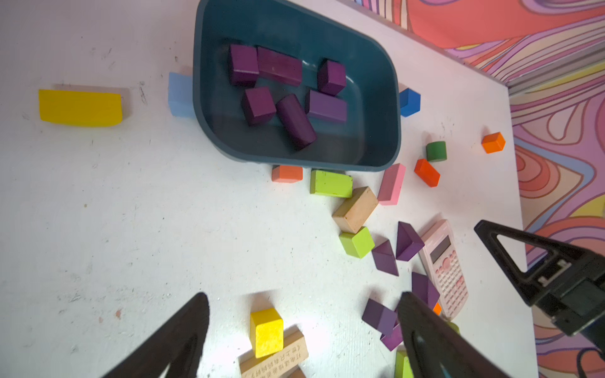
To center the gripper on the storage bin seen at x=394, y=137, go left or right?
right
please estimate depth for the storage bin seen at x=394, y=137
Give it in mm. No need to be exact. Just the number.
279
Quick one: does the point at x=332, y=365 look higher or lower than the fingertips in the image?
lower
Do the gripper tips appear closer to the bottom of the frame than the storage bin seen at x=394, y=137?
yes
